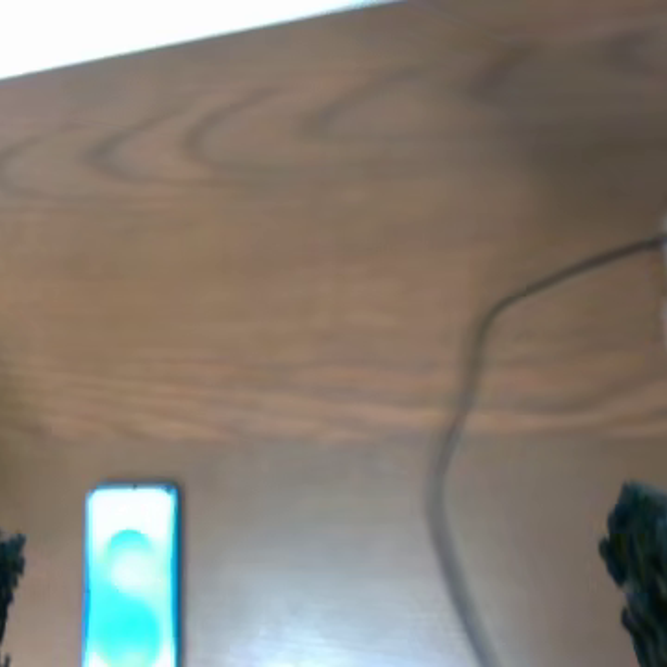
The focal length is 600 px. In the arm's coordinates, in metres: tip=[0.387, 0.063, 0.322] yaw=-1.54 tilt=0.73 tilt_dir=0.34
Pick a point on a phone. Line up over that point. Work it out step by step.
Phone: pixel (130, 519)
Where the gripper would land: (413, 505)
Offset right in the image ≈ -0.210 m
Offset up in the image ≈ -0.015 m
Image right, in the arm's axes = (cos(yaw), sin(yaw)) = (cos(-1.54), sin(-1.54)) = (0.031, -1.000)
Image up, in the arm's axes = (-sin(yaw), cos(yaw)) = (1.000, 0.031)
Move = offset right × image right + offset up × image up = -0.210 × (0.031, -1.000) + (-0.015) × (1.000, 0.031) = (-0.022, 0.210) m
Target = tip + move = (0.387, 0.063) + (-0.022, 0.210) = (0.365, 0.273) m
Length of the move = √((-0.022)² + 0.210²) = 0.211 m
Already lined up (within 0.02 m)? 0.211 ≥ 0.02, so no
